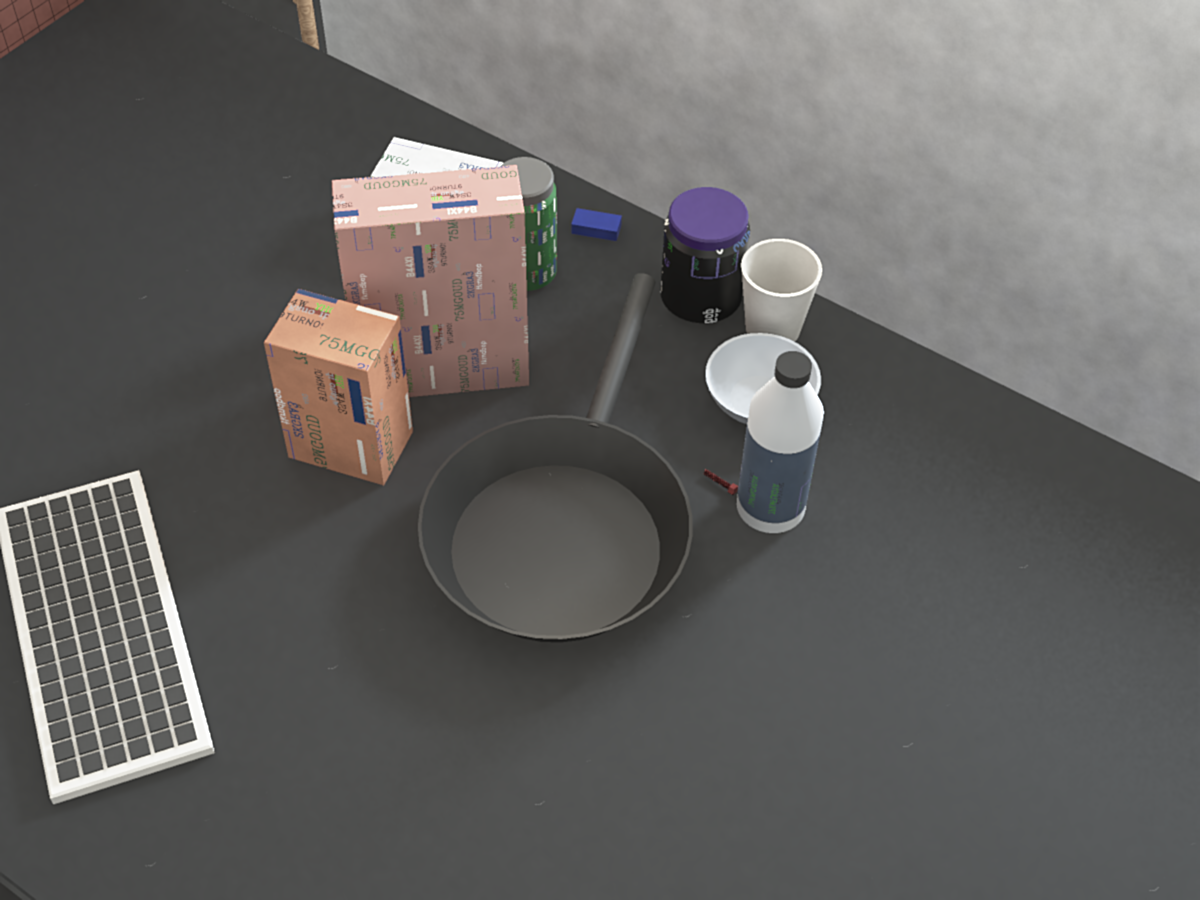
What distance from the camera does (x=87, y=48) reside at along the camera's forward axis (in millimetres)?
1905

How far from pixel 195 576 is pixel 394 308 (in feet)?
0.970

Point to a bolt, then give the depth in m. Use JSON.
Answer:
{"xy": [721, 482], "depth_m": 1.524}

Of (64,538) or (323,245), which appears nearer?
(64,538)

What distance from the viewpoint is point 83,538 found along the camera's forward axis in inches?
57.58

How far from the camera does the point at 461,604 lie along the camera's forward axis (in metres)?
1.393

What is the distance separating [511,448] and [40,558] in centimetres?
42.5

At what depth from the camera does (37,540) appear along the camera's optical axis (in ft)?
4.791

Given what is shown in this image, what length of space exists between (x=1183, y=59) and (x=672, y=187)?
0.742 m

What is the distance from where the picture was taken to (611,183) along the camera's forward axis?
7.406ft

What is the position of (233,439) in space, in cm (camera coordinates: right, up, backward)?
(-34.4, 1.0, -155.5)

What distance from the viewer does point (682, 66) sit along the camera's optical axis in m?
2.030

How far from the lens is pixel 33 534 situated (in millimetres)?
1464

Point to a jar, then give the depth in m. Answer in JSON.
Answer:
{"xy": [704, 255], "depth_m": 1.576}

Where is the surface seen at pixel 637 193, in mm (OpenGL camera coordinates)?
(51, 347, -2239)

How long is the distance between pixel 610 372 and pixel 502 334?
106 mm

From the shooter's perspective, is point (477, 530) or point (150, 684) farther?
point (477, 530)

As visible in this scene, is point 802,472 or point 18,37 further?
point 18,37

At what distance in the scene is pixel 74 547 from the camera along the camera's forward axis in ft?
4.778
